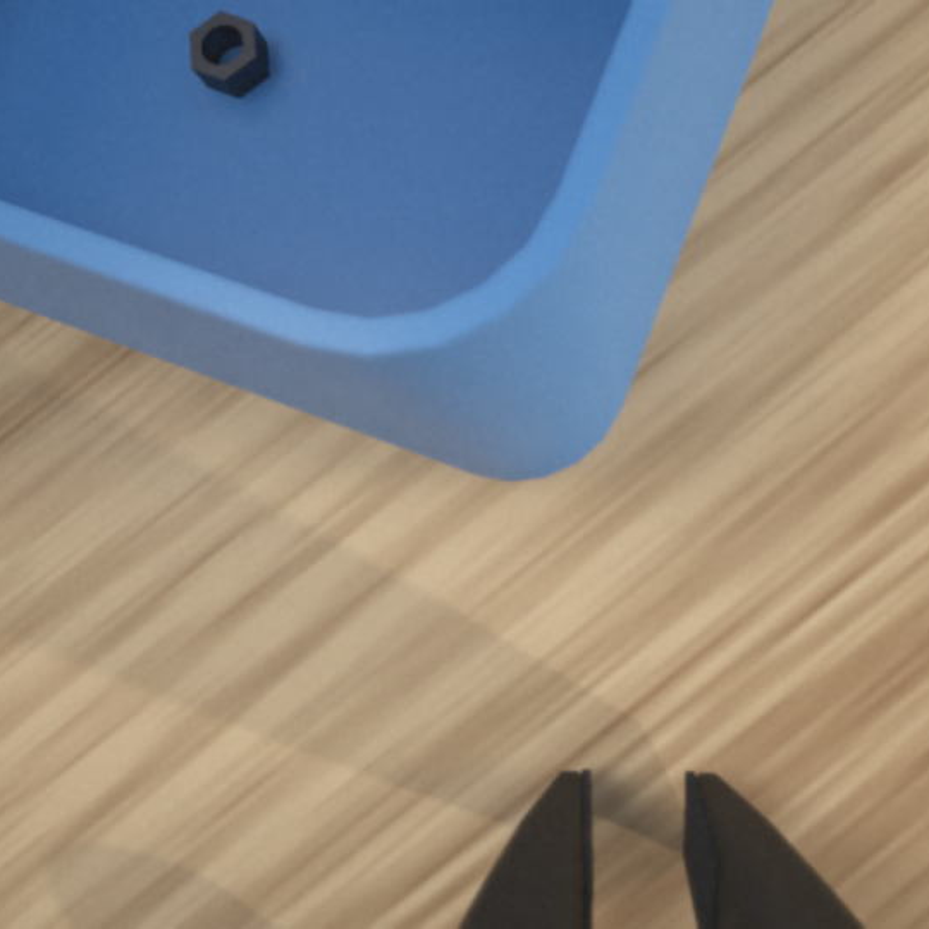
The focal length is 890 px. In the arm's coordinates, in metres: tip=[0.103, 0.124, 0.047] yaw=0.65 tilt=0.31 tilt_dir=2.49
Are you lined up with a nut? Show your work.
Nut: pixel (222, 42)
Where the gripper would land: (637, 808)
Error right in the image ≈ -0.081 m
Error up in the image ≈ 0.142 m
Image right, in the arm's axes = (cos(yaw), sin(yaw)) = (cos(0.65), sin(0.65)) = (0.796, 0.605)
Image up, in the arm's axes = (-sin(yaw), cos(yaw)) = (-0.605, 0.796)
Move = error right × image right + error up × image up = -0.081 × (0.796, 0.605) + 0.142 × (-0.605, 0.796) = (-0.150, 0.064) m
Target = tip + move = (0.103, 0.124) + (-0.150, 0.064) = (-0.047, 0.188) m
Length of the move = √((-0.150)² + 0.064²) = 0.163 m
Lined up (within 0.02 m)? 0.163 ≥ 0.02, so no
